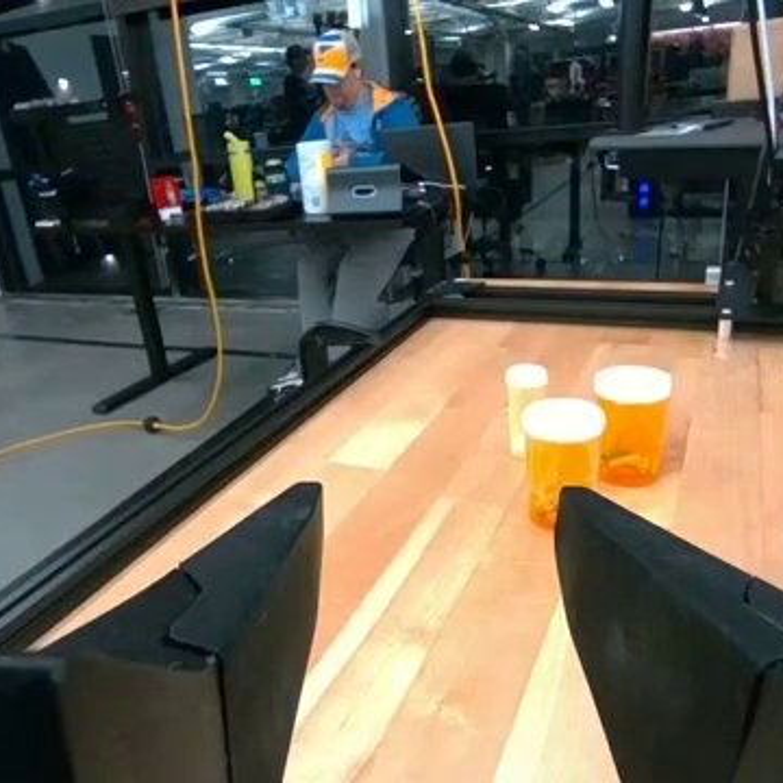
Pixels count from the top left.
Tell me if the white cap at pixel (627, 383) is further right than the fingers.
yes
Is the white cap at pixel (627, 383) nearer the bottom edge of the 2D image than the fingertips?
no
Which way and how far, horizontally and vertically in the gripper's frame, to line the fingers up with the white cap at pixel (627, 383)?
139 mm right, 83 mm down
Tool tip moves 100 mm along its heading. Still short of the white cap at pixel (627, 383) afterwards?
yes
